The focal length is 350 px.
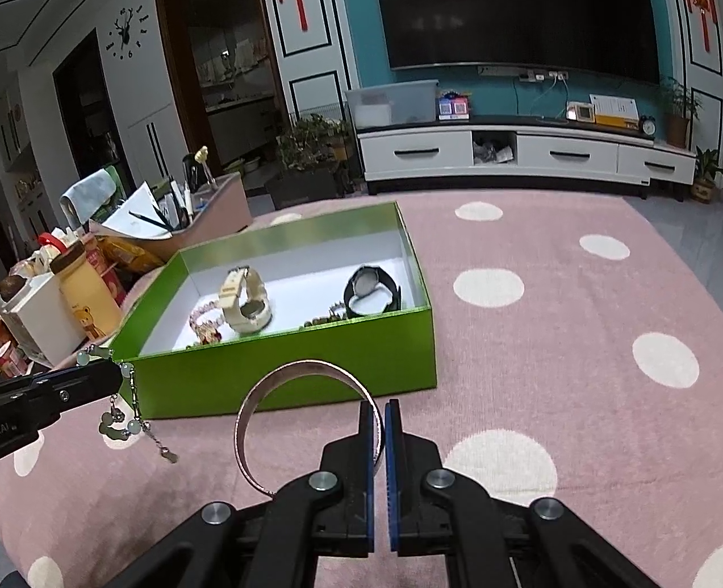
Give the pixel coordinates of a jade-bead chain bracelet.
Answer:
(121, 407)

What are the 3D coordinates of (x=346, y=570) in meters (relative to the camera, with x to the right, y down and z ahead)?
(-0.011, 0.151, 0.149)

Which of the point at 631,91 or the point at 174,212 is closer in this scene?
the point at 174,212

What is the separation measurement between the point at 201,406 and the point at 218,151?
3.21 meters

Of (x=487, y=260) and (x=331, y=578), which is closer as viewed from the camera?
(x=331, y=578)

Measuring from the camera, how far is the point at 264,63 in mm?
3305

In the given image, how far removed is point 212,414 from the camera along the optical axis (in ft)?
0.85

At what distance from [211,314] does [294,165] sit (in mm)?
1797

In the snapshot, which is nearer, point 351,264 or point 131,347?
point 131,347

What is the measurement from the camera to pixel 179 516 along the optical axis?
185 mm

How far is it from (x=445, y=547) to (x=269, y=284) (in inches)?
15.24

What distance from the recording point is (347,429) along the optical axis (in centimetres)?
23.3

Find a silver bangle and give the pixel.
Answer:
(271, 396)

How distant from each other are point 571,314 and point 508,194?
0.31m

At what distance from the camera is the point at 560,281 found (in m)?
0.32

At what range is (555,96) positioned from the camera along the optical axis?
1.59m

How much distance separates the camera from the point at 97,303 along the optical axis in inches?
15.53

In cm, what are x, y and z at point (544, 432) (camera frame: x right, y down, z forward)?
(12.1, 9.0, 19.6)

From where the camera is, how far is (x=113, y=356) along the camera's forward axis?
0.25 m
